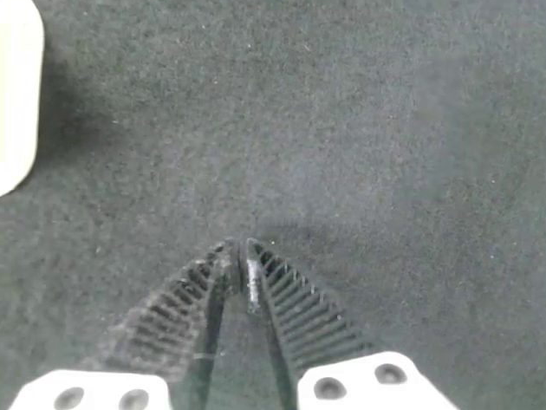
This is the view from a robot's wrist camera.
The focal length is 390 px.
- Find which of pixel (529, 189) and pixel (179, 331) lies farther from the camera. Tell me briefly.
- I'd go with pixel (529, 189).
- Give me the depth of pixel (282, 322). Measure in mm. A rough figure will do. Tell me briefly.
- That's 97 mm.
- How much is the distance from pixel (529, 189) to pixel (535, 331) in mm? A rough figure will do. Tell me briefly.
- Estimated: 55 mm.
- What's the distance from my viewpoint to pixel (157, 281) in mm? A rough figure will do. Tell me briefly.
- I'd say 136 mm.
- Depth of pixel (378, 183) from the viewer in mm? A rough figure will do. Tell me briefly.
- The camera is 145 mm from pixel (378, 183).
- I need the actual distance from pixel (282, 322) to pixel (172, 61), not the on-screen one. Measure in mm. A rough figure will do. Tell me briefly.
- Straight line: 96 mm.
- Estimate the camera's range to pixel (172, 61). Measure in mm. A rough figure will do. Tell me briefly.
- Roughly 137 mm from the viewpoint.
